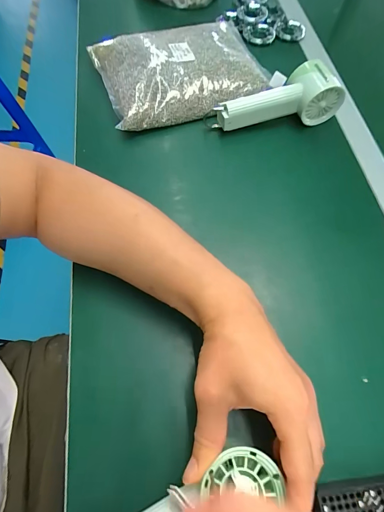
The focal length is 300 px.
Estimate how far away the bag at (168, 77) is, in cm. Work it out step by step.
Edges: (111, 105), (266, 70)
True size: about 24.1 cm
Size in pixels = sqrt((266 - 111)^2 + (105 - 70)^2) = 159 px
Depth = focal length * true size / size in pixels = 300 * 24.1 / 159 = 45.5 cm
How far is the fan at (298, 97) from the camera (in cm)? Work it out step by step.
Edges: (212, 128), (330, 71)
True size: about 18.3 cm
Size in pixels = sqrt((330 - 212)^2 + (128 - 71)^2) = 131 px
Depth = focal length * true size / size in pixels = 300 * 18.3 / 131 = 41.9 cm
